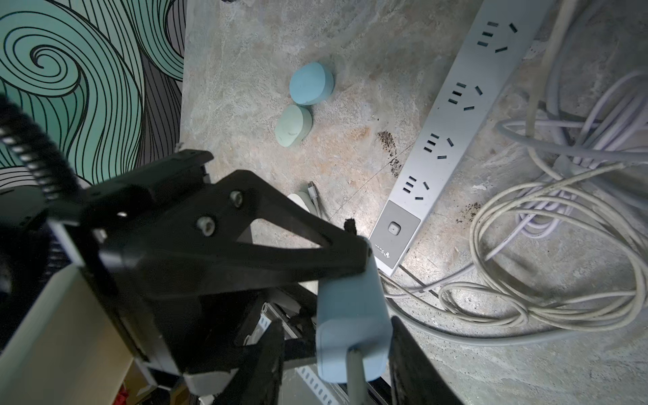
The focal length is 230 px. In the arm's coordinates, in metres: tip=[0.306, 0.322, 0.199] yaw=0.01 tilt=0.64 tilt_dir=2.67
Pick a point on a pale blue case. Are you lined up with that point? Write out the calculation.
Pale blue case: pixel (350, 313)
Going straight down, the gripper lands at: (331, 330)
Gap right in the image ~ 0.011 m
Gap up in the image ~ 0.015 m
Image right, in the arm's axes = (cos(yaw), sin(yaw)) = (cos(0.01), sin(0.01)) = (1.000, 0.010)
Image up, in the arm's axes = (-sin(yaw), cos(yaw)) = (-0.010, 1.000)
Move = gap right * image right + gap up * image up = 0.011 * (1.000, 0.010) + 0.015 * (-0.010, 1.000) = (0.011, 0.015) m
Target = tip + move = (0.306, 0.322) + (0.011, 0.015) = (0.317, 0.337) m
Length of the move = sqrt(0.011**2 + 0.015**2) = 0.019 m
Lined up (within 0.02 m)? 0.019 < 0.02, so yes
